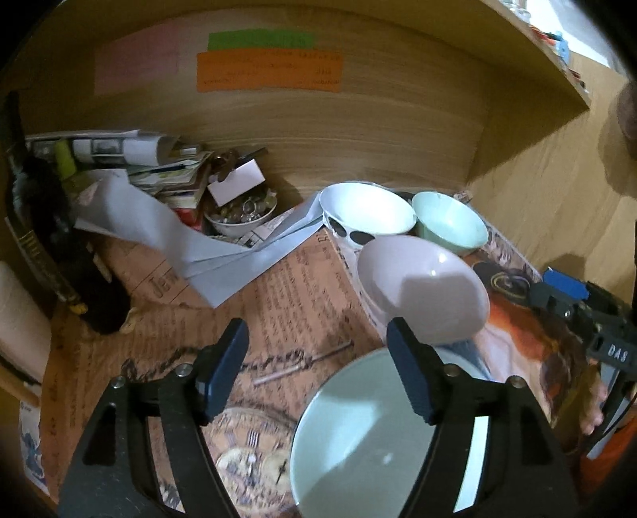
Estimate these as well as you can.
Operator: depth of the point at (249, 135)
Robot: About 31.4 centimeters.
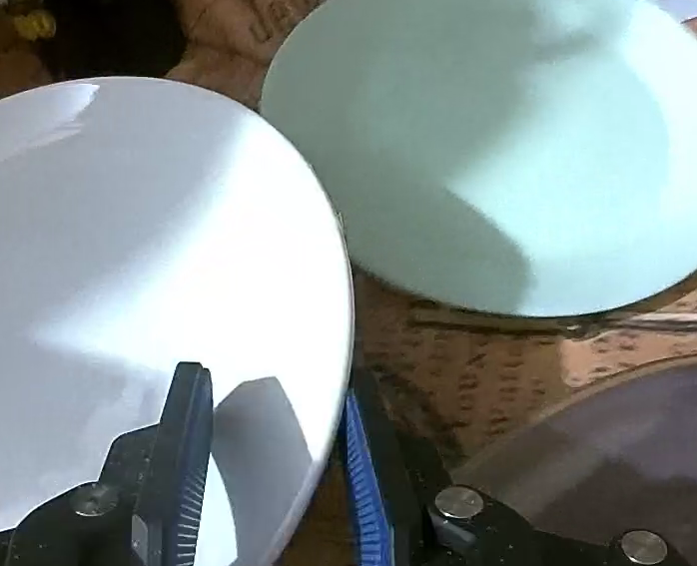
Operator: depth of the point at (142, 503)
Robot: About 7.9 centimeters.
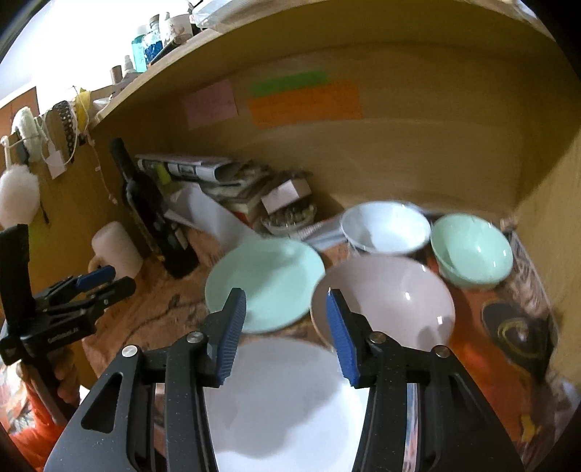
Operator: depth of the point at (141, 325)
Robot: About 30.2 centimeters.
